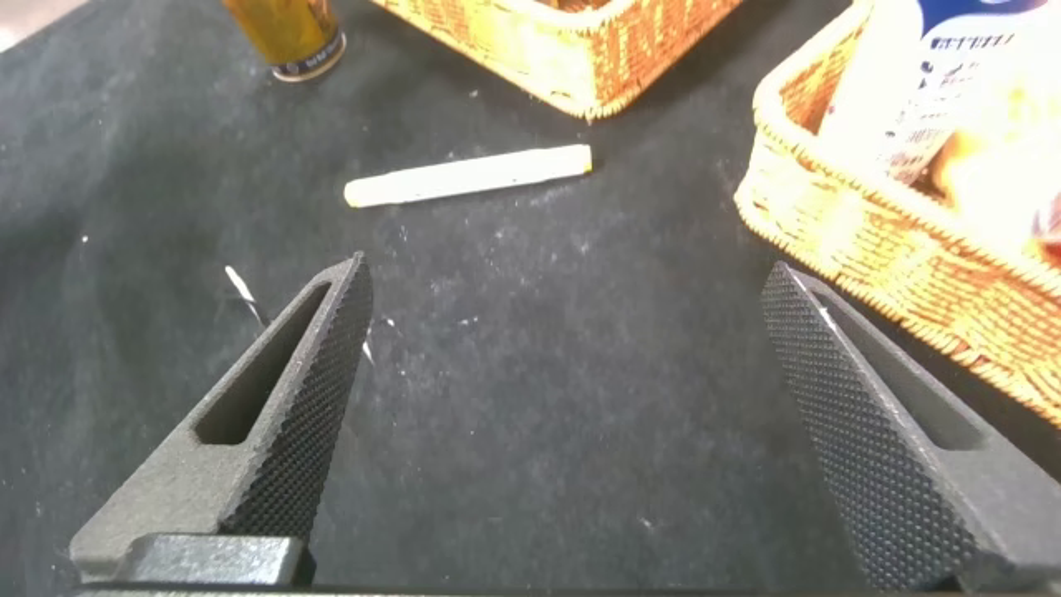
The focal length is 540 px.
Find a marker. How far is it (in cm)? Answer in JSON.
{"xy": [468, 174], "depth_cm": 32.6}
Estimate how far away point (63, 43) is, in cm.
53.6
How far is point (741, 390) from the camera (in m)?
0.24
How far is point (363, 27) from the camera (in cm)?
44.5
